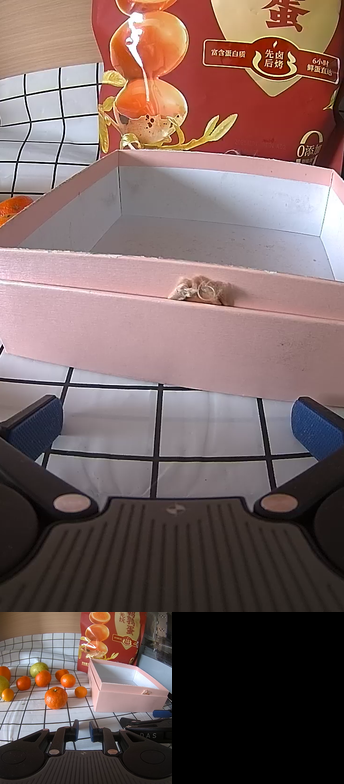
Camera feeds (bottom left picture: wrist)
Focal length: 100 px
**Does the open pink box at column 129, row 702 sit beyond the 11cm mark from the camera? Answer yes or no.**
yes

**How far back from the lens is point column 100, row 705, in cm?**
19.8cm

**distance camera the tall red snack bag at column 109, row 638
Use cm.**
30.9cm

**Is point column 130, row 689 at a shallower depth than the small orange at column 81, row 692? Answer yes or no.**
yes

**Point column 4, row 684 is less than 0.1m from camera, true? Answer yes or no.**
no

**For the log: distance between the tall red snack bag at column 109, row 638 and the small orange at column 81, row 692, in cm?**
23.7cm

